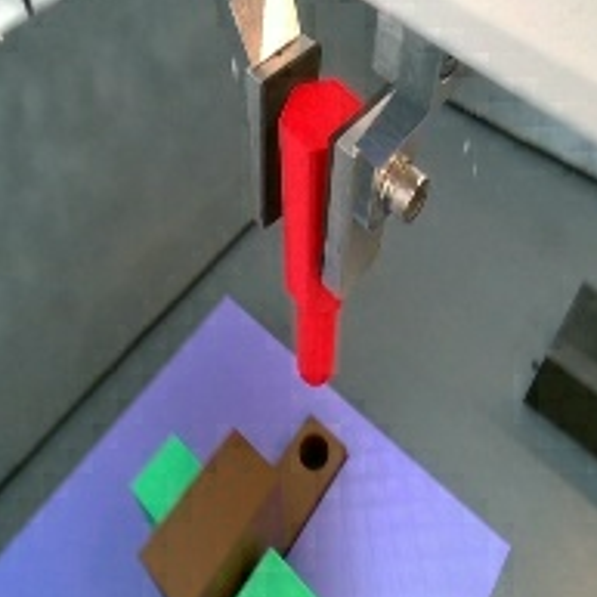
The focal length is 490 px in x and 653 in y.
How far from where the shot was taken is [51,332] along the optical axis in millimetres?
374

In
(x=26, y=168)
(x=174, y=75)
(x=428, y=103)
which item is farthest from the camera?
(x=174, y=75)

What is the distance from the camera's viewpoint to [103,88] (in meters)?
0.405

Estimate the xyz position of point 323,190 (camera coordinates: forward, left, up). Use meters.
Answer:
(0.132, -0.007, 0.022)

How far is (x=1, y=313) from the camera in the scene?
354 millimetres

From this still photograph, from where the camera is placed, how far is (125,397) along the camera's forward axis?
1.283ft

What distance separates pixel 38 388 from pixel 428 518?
29.4 cm

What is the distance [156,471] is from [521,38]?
0.739 ft

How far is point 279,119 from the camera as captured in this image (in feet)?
0.451

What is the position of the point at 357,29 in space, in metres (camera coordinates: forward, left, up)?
(0.567, -0.067, 0.231)

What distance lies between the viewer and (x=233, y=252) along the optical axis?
1.547 feet

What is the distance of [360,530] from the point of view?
0.282 meters

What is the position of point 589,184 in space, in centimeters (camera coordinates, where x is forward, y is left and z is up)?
(51.2, -30.0, 8.8)

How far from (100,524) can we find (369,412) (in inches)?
8.05

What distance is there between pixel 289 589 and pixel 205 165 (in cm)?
31.9

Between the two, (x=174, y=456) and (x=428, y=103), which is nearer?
(x=428, y=103)

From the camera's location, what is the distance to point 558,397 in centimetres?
36.0

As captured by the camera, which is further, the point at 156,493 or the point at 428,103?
the point at 156,493

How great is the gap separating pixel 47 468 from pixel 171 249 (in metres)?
0.170

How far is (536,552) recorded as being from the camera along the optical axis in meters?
0.327

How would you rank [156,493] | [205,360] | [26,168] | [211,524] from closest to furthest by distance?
[211,524]
[156,493]
[205,360]
[26,168]

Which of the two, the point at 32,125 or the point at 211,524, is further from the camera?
the point at 32,125

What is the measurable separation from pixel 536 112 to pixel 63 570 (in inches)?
21.61
